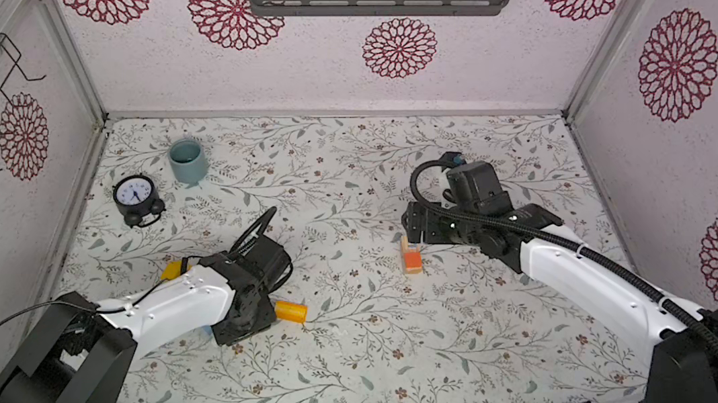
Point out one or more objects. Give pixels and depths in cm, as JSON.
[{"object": "black alarm clock", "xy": [136, 196], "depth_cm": 104.9}, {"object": "teal ceramic cup", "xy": [189, 157], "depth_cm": 110.5}]
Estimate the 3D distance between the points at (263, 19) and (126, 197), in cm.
47.7
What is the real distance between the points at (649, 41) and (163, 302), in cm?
104.7
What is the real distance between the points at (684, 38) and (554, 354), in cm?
62.3
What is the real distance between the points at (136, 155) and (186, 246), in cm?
28.7
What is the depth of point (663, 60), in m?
0.974
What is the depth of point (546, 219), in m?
0.616
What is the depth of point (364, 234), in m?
1.024
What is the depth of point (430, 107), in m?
1.282
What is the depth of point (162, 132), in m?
1.210
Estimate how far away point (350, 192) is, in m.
1.092
